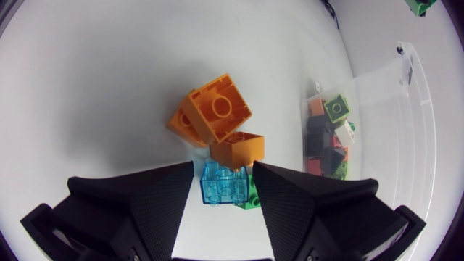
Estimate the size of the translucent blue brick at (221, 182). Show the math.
Actual size ≈ 3.6 cm
Edge pixels: (200, 182), (249, 182)
Size in the image = 249 - 200 = 49 px
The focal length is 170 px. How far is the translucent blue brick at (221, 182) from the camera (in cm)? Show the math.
Depth = focal length · actual size / size in the image = 170 · 3.6 / 49 = 12.5 cm
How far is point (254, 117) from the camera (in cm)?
16.9
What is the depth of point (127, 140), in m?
0.104
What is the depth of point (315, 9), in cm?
41.3
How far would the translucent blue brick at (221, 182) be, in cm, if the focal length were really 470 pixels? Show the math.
Depth = focal length · actual size / size in the image = 470 · 3.6 / 49 = 34.5 cm
